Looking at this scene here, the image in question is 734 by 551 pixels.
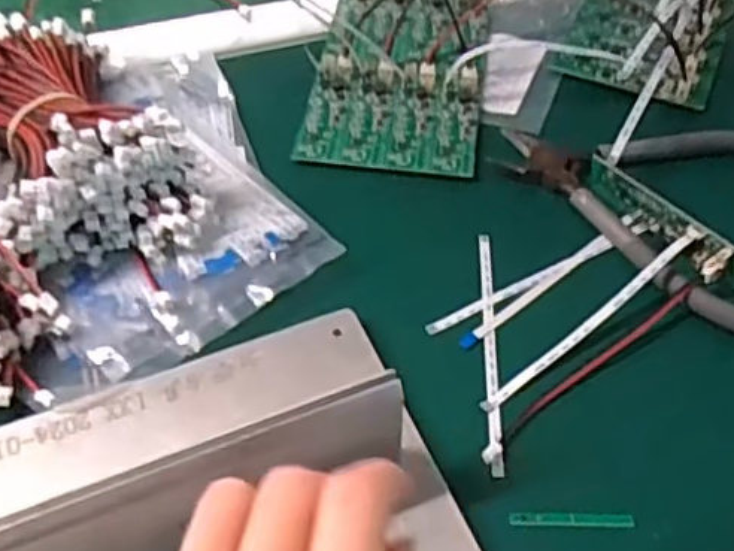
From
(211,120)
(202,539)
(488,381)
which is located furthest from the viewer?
(211,120)

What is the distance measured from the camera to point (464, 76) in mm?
447

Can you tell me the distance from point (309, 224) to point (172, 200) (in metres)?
0.060

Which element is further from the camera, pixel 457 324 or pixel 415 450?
pixel 457 324

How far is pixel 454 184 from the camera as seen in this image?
0.407 meters

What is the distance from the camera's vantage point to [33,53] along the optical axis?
1.302ft

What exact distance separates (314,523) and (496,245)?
0.707 feet

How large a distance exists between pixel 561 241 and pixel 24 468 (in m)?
0.240

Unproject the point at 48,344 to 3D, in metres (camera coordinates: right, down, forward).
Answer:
(-0.129, 0.028, 0.350)

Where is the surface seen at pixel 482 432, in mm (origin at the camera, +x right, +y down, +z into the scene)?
(44, 60, 326)

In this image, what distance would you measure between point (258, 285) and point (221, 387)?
4.6 centimetres

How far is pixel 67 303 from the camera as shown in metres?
0.354

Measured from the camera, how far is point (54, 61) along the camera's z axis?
1.308ft

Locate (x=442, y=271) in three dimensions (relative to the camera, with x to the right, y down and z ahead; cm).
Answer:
(3.3, -0.2, 37.7)

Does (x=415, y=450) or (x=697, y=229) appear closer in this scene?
(x=415, y=450)

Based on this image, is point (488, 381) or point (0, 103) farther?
point (0, 103)

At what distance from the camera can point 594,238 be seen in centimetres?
38.7

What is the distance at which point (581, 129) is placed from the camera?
0.430 meters

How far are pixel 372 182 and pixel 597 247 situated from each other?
109 millimetres

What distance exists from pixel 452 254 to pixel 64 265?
166 millimetres

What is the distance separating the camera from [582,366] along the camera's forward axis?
34.1 cm

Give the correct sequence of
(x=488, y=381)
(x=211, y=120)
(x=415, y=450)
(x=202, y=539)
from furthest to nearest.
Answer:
(x=211, y=120)
(x=488, y=381)
(x=415, y=450)
(x=202, y=539)

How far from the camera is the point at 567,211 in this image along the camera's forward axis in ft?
1.301
